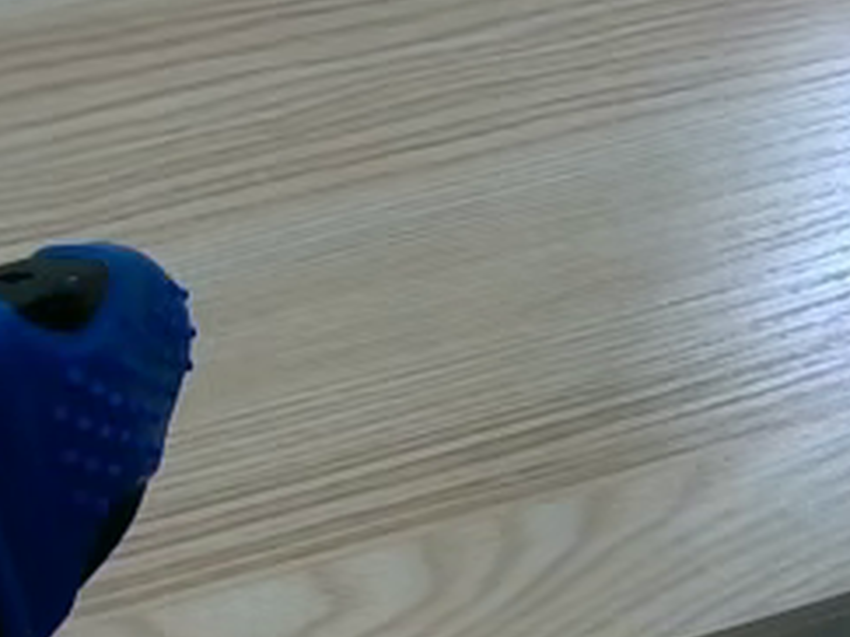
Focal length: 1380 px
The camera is 26 centimetres above the tabletop.
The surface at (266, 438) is 0 centimetres above the tabletop.
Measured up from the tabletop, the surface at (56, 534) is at 17 centimetres.
